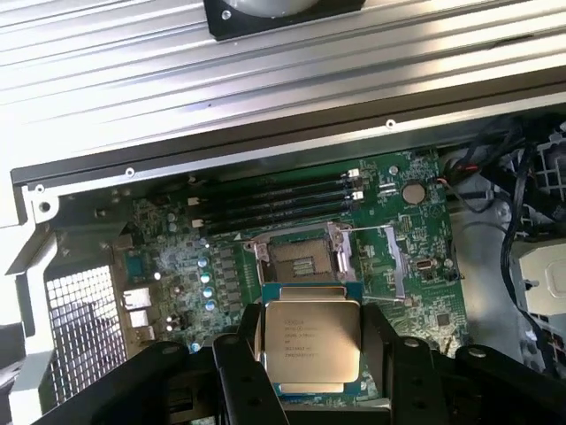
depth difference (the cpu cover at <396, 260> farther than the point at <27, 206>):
14.0 centimeters
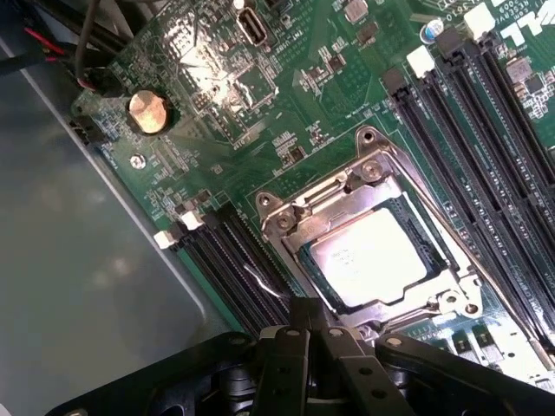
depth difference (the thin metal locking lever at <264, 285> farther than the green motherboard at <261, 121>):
2.5 centimeters
